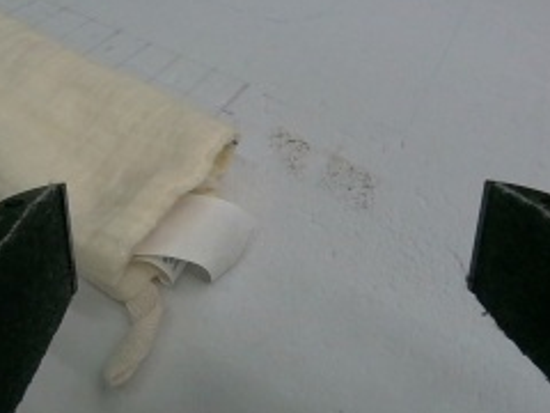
How far from the camera would you say the white label @ [200, 237] is (mm)? No need to be exact. Tell me briefly.
Looks like 161 mm.
Tell me the distance between point [26, 157] and the white label @ [200, 237]. Give it in mm. No need to be exact. Tell me briefly.
Straight line: 66 mm.
Measure point [404, 42] to point [44, 141], straight line. Give it in mm. No need to be exact. Tell me briefly.
About 203 mm, straight-line.
From this vantage point, how far off is point [26, 157] (mm)? No need to be exact. Answer in a sentence.
It's roughly 162 mm from the lens.
Tell me the distance between the camera and point [404, 42]. Give it in mm. No need to be exact. Tell me briefly.
283 mm or so.
